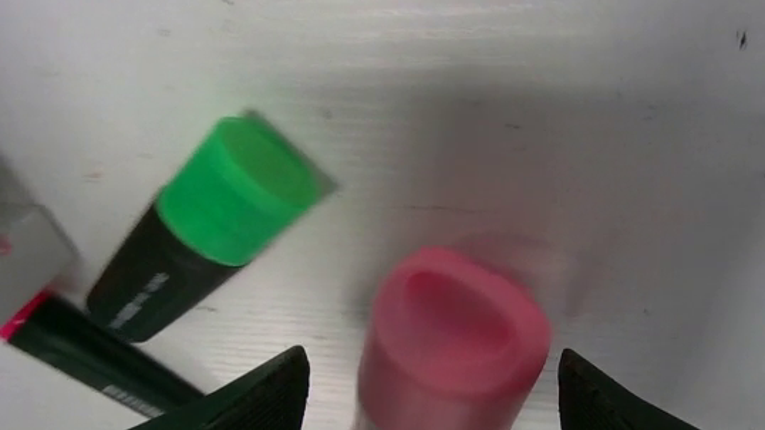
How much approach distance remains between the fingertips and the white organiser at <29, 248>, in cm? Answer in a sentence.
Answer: The forward offset of the white organiser at <29, 248> from the gripper's fingertips along the gripper's axis is 3.0 centimeters.
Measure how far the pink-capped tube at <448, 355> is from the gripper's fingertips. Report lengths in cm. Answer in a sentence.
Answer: The pink-capped tube at <448, 355> sits 2.9 centimeters from the gripper's fingertips.
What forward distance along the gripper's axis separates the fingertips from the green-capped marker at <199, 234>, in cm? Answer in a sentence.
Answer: Depth-wise, along the approach, the green-capped marker at <199, 234> lies in front of the fingers by 1.3 centimeters.
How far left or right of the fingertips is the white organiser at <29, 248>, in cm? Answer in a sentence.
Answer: The off-center distance of the white organiser at <29, 248> from the gripper centerline is 11.8 centimeters left.
